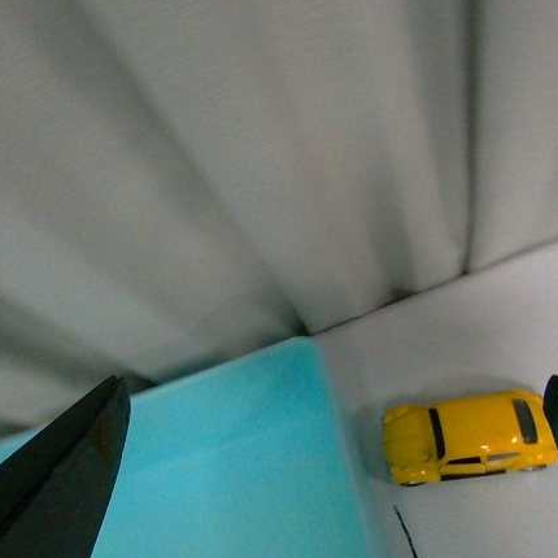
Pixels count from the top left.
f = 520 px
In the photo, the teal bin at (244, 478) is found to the left of the gripper.
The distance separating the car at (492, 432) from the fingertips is 22.9 cm.
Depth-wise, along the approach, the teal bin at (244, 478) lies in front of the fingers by 16.5 cm.
